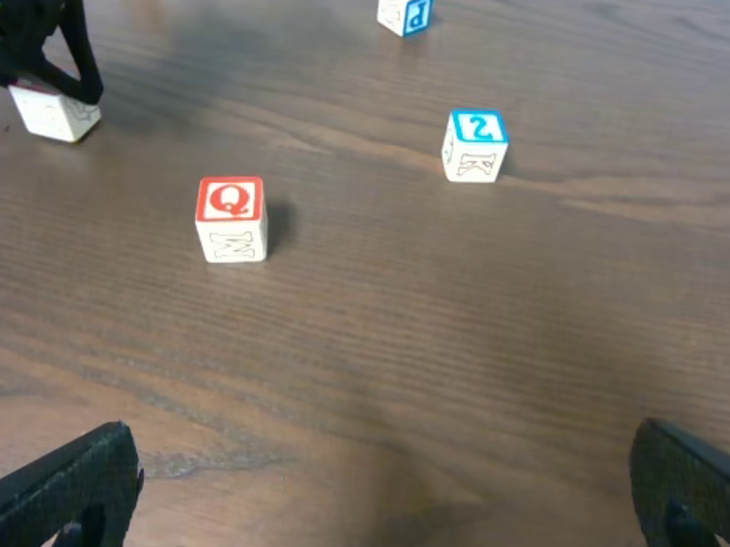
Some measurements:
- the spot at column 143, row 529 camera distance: 0.185 metres
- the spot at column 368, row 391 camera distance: 0.222 metres
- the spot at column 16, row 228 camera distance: 0.263 metres
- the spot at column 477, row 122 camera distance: 0.290 metres
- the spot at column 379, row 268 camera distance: 0.263 metres
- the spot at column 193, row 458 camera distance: 0.201 metres
